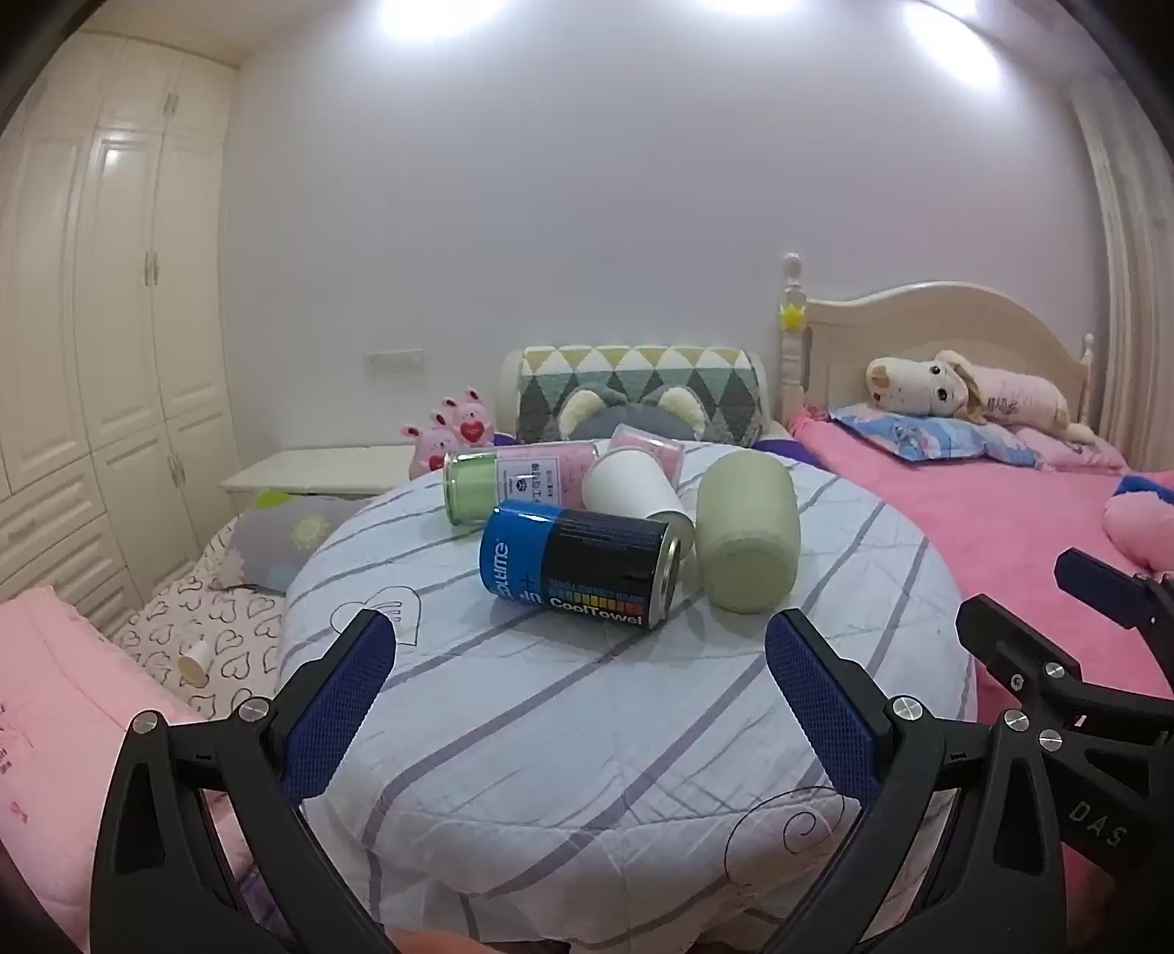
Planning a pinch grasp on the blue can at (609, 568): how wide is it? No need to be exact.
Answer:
59 millimetres
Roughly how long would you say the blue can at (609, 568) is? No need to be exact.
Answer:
115 millimetres
